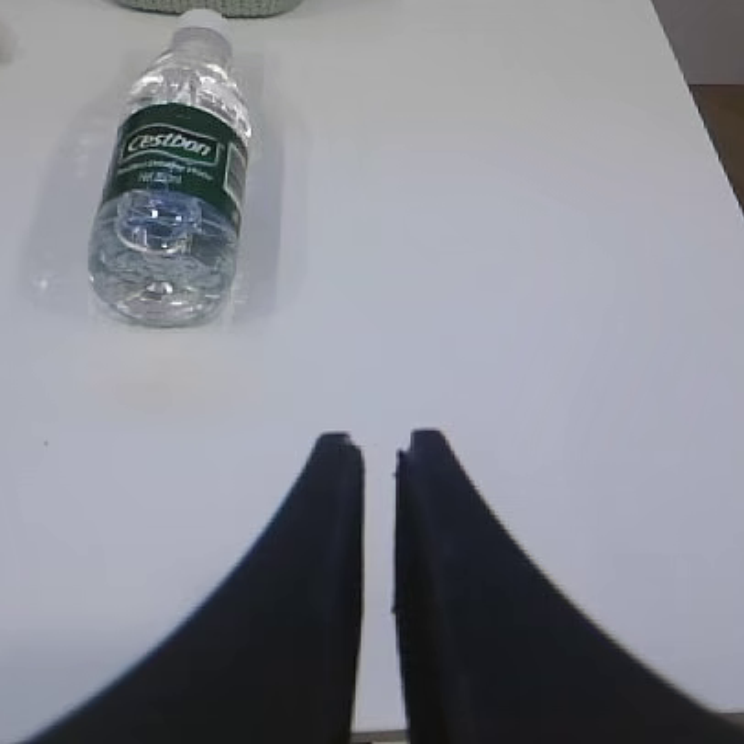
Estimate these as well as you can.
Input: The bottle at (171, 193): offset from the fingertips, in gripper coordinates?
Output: 8.0 cm left, 5.0 cm down and 25.0 cm forward
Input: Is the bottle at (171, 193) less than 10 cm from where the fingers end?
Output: no
